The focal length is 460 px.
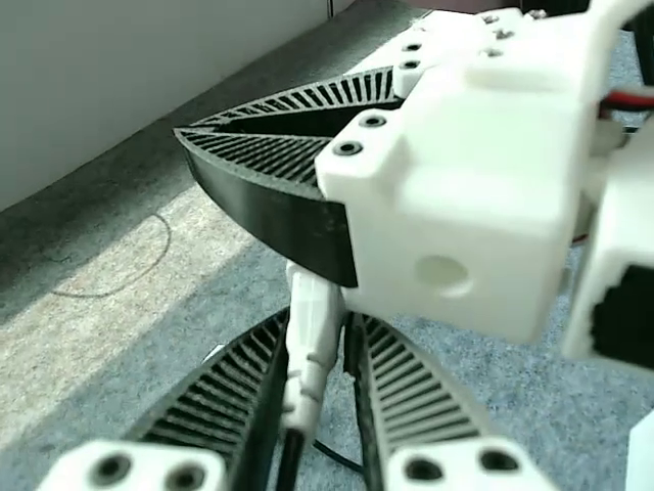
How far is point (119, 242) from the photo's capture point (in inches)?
19.85

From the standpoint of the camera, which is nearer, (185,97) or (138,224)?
(138,224)

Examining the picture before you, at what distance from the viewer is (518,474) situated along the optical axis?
0.232 feet

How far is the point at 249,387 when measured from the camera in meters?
0.09

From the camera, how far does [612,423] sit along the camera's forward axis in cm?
26.2

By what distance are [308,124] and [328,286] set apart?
0.06m

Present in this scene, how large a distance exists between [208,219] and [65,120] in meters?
0.21

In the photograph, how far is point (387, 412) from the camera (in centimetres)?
8.7

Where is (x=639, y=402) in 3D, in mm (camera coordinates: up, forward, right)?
(-93, 270, 183)

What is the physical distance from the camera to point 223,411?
0.288ft

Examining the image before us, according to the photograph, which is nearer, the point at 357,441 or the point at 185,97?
the point at 357,441

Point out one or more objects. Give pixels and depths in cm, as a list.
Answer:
- white two-prong plug (312, 343): 10.8 cm

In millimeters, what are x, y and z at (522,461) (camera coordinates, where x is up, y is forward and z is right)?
(-34, 73, 31)

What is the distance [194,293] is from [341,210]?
1.149 feet

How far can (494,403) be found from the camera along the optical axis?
286 mm

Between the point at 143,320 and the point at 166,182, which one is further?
the point at 166,182

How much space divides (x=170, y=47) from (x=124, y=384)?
443mm

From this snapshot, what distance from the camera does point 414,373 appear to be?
3.75 inches
